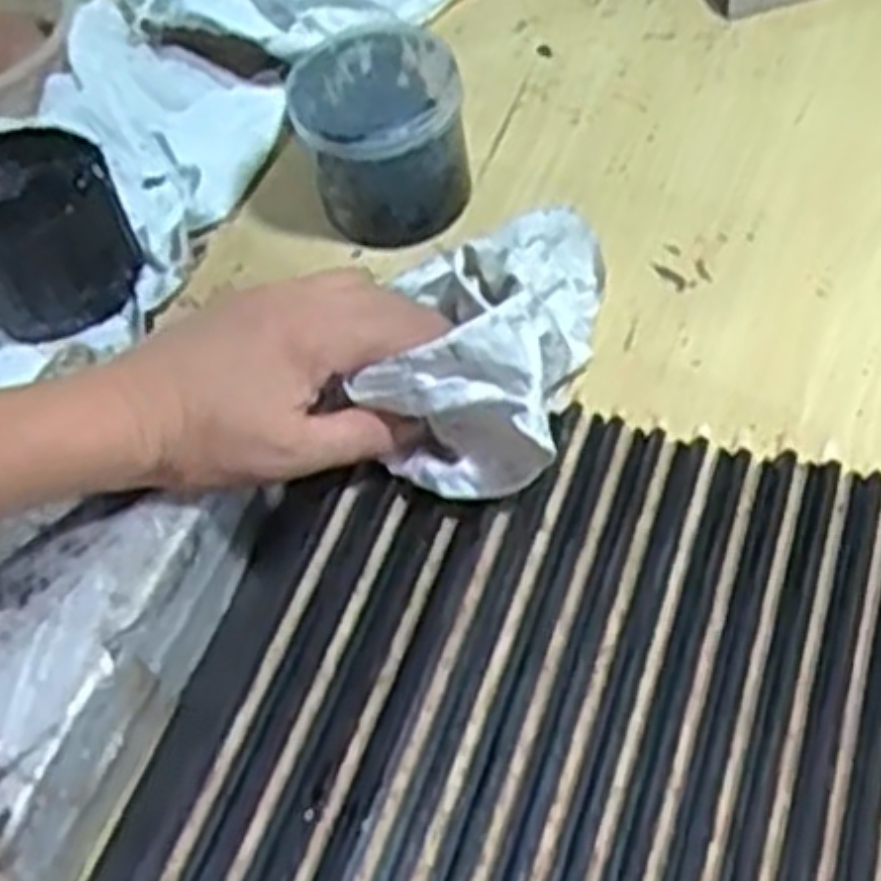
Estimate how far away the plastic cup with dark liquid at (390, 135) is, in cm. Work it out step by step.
Opposite edges: (384, 22), (384, 248)
True size ≈ 11.4 cm
Size in the image = 248 - 22 = 226 px
Focal length ≈ 1340 px
Distance from the camera = focal length × true size / size in the image = 1340 × 11.4 / 226 = 67.6 cm
